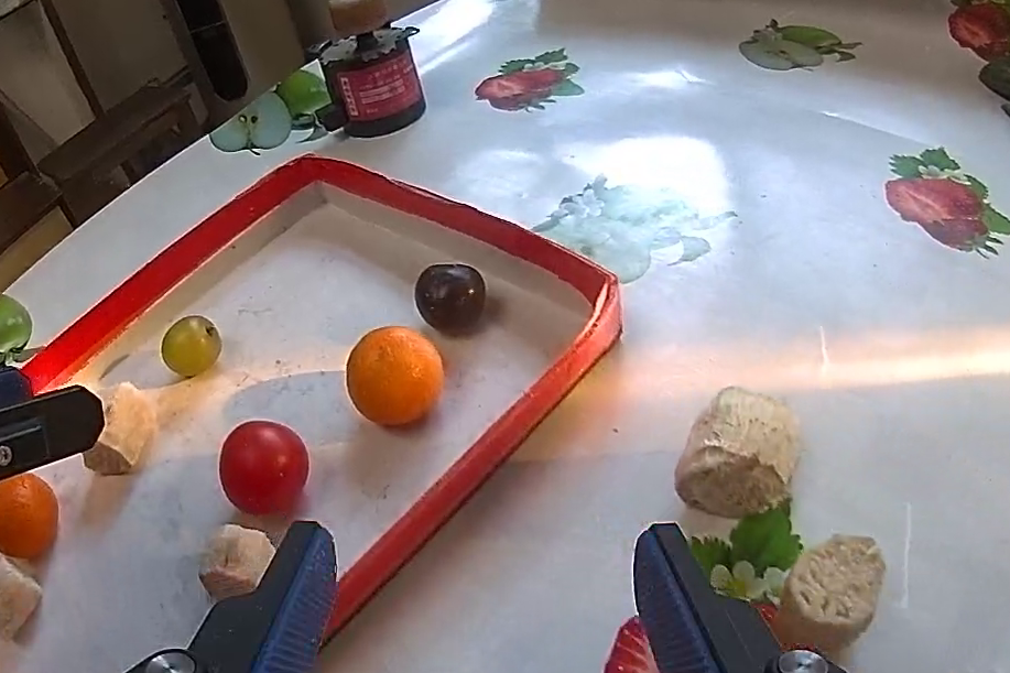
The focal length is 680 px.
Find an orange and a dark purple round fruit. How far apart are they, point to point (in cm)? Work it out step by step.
Orange: at (392, 366), depth ≈ 22.8 cm
Dark purple round fruit: at (447, 292), depth ≈ 26.0 cm
Gap across the image ≈ 3.3 cm
Depth gap = 26.0 − 22.8 = 3.2 cm
Distance = √(gap across the image² + depth gap²) = √(3.3² + 3.2²) = 4.6 cm
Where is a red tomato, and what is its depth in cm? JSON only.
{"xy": [263, 460], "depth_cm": 21.5}
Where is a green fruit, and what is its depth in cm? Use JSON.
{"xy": [7, 326], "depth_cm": 33.6}
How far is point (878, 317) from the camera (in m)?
0.238
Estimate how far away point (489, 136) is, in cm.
38.2
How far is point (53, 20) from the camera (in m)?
1.472
